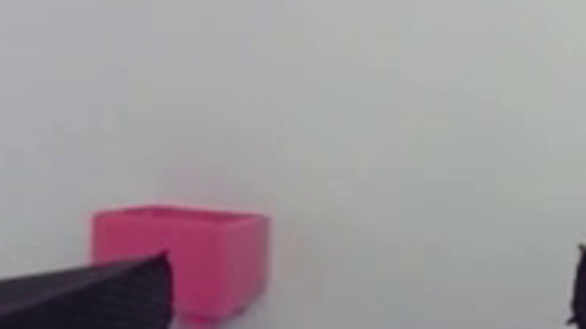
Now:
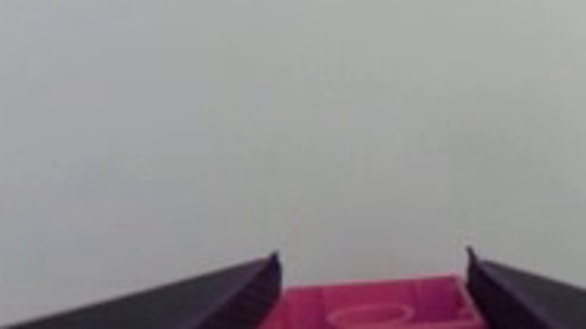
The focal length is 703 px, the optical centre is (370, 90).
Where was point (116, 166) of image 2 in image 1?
[12, 161]
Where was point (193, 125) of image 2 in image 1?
[69, 129]
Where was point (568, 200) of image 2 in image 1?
[349, 189]
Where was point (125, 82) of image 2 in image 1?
[20, 95]
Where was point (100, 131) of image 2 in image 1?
[1, 134]
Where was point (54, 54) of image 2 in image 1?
out of view
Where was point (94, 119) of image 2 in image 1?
out of view
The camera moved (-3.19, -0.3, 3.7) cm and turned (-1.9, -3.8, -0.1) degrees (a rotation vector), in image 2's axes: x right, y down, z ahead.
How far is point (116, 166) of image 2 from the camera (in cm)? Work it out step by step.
In image 1: (12, 161)
Lens distortion: too large to triangulate
Estimated depth ~ 14.9 cm
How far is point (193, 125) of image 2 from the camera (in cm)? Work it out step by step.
In image 1: (69, 129)
Lens distortion: too large to triangulate
Estimated depth ~ 14.6 cm
